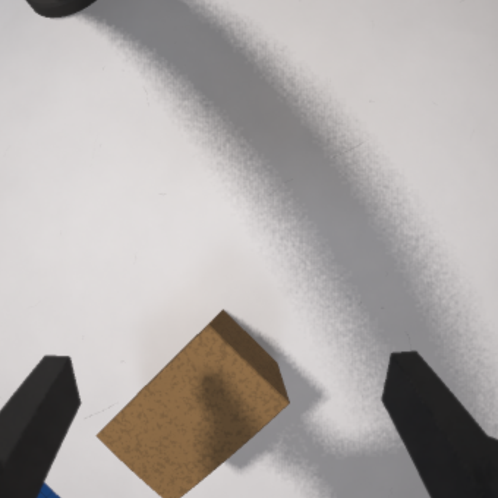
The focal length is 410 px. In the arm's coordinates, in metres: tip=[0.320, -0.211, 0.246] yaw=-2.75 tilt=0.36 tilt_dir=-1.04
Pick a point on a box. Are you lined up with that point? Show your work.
Box: pixel (198, 409)
Where the gripper would land: (243, 317)
Error right in the image ≈ -0.020 m
Error up in the image ≈ -0.035 m
Image right, in the arm's axes = (cos(yaw), sin(yaw)) = (cos(-2.75), sin(-2.75)) = (-0.924, -0.382)
Image up, in the arm's axes = (-sin(yaw), cos(yaw)) = (0.382, -0.924)
Move = error right × image right + error up × image up = -0.020 × (-0.924, -0.382) + (-0.035) × (0.382, -0.924) = (0.005, 0.040) m
New position = tip + move = (0.320, -0.211) + (0.005, 0.040) = (0.325, -0.171) m
Length of the move = √(0.005² + 0.040²) = 0.040 m
Lined up (within 0.02 m)? 0.040 ≥ 0.02, so no
